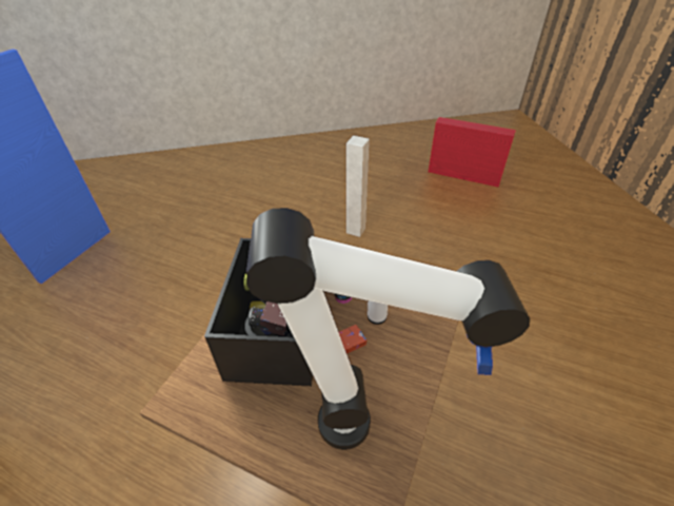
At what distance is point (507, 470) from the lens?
5.858 feet

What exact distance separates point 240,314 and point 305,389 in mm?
326

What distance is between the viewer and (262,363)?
1.09 metres

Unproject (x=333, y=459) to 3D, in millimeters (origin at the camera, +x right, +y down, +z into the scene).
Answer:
(-9, 514, 1016)

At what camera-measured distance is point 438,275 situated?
676 millimetres

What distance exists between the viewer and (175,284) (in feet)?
8.64

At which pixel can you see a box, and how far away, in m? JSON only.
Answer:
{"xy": [352, 338], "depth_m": 1.246}

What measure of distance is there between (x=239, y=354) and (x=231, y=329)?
0.511 feet

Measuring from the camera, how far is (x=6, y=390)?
6.897 feet

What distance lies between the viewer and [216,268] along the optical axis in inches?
107.65

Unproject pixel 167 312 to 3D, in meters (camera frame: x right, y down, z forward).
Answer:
(-1.023, 0.360, 2.463)

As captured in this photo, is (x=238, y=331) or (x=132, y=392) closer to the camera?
(x=238, y=331)

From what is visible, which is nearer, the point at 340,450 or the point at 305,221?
the point at 305,221

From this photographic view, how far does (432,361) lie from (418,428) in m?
0.21

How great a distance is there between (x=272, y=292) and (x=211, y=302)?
6.642 ft

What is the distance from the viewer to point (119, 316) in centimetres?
244.5

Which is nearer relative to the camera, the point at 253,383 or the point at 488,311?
the point at 488,311

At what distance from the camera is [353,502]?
37.21 inches
